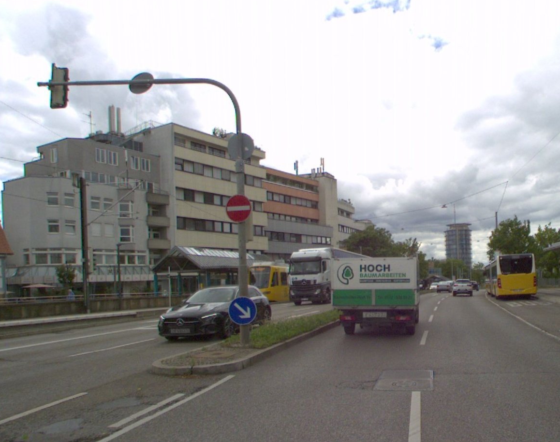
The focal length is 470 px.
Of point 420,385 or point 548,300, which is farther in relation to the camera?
point 548,300

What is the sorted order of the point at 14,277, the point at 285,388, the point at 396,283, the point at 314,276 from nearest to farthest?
the point at 285,388
the point at 396,283
the point at 314,276
the point at 14,277

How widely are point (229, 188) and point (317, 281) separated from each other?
1674 inches

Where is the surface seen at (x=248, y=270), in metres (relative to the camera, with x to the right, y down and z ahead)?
(-2.61, 4.88, 47.40)

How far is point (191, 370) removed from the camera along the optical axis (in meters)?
8.01

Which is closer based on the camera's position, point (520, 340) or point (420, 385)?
point (420, 385)

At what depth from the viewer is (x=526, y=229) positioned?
145 feet

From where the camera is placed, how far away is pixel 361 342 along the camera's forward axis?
35.7 ft

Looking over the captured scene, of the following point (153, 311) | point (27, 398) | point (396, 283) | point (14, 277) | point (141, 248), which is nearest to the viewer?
point (27, 398)

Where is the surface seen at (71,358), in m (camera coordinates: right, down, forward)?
(-4.20, 2.91, 10.84)

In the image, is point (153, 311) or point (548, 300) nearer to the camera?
point (548, 300)

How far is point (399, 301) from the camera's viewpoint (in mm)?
10825

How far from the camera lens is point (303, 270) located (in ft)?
106

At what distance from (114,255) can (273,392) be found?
56.5 metres

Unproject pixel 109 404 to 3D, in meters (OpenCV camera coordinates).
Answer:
(-2.09, 2.34, 6.40)

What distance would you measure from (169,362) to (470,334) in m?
7.79

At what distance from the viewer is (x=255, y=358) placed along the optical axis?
29.5ft

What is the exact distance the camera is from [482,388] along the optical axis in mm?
5870

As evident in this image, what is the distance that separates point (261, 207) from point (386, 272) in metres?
67.1

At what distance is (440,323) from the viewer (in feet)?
48.9

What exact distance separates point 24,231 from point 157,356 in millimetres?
51107

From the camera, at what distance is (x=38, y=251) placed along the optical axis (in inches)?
2184

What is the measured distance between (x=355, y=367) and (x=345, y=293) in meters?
3.41
